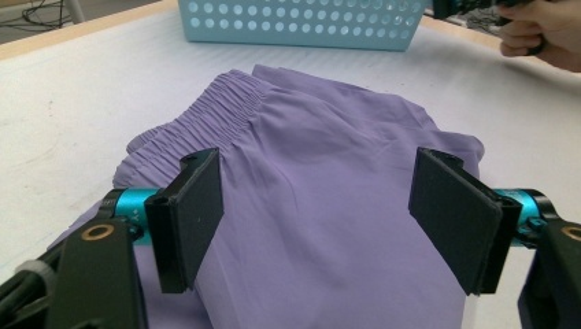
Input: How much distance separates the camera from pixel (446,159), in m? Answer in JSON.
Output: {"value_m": 0.095}
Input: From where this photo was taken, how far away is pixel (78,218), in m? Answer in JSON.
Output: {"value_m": 0.165}
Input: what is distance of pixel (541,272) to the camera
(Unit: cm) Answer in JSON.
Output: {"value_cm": 6.8}
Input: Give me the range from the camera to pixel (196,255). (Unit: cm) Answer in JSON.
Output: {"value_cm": 8.4}
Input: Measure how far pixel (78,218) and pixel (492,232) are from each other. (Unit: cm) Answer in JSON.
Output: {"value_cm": 19.2}
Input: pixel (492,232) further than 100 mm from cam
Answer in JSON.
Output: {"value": false}
